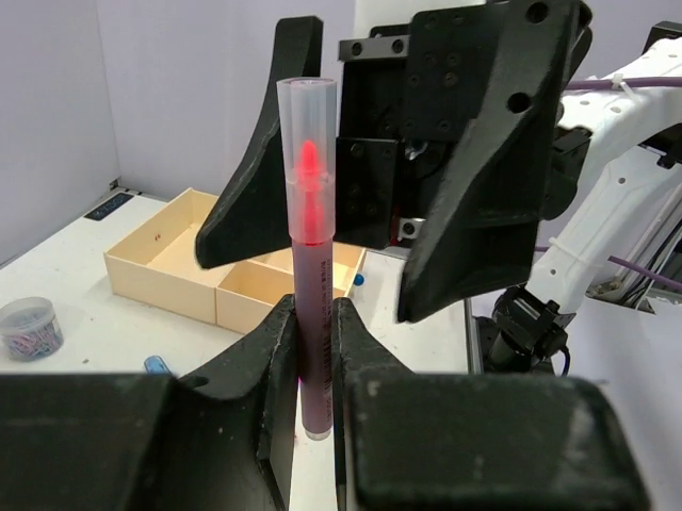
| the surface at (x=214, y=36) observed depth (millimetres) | 701 |
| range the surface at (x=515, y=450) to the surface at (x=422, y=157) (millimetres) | 168 |
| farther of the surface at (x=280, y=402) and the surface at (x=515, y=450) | surface at (x=280, y=402) |
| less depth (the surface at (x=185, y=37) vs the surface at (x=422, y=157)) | surface at (x=422, y=157) |
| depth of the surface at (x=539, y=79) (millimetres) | 129 |
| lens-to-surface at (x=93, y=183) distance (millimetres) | 815 |
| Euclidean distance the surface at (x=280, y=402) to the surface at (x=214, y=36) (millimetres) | 759 |
